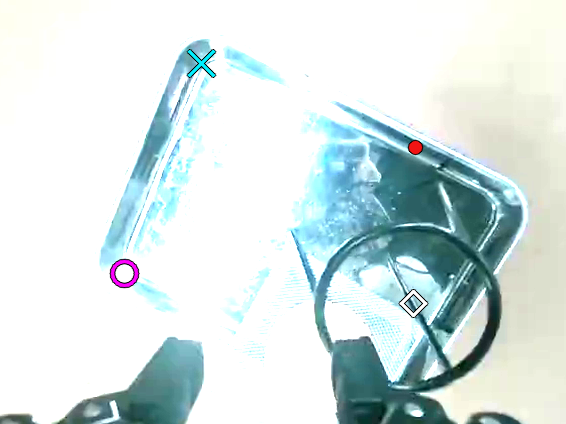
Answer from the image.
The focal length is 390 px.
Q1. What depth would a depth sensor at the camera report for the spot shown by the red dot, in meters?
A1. 0.273 meters

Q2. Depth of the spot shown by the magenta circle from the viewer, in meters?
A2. 0.311 meters

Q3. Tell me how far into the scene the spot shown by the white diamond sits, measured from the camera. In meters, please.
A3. 0.291 meters

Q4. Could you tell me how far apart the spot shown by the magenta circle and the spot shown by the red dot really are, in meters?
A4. 0.241 meters

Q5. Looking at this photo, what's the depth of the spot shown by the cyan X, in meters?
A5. 0.281 meters

